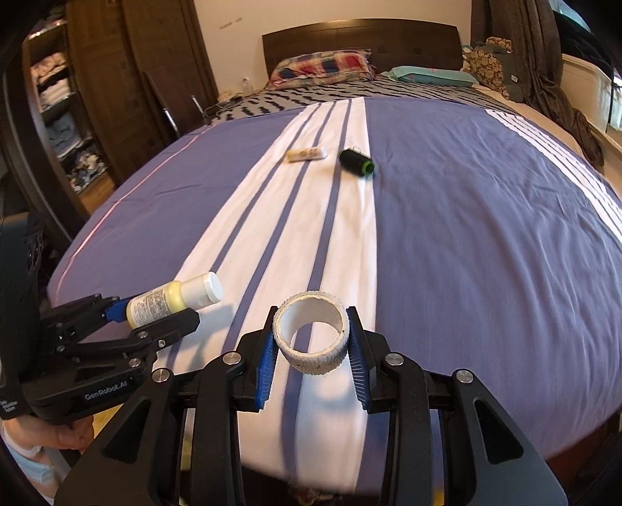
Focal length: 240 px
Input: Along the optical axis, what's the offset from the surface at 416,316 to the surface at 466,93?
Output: ~65.3 centimetres.
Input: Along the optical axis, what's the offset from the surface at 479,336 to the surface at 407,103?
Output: ~45.3 centimetres.
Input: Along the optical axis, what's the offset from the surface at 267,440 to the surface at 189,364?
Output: ~3.4 centimetres.
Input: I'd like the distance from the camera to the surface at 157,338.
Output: ~12.0 centimetres.
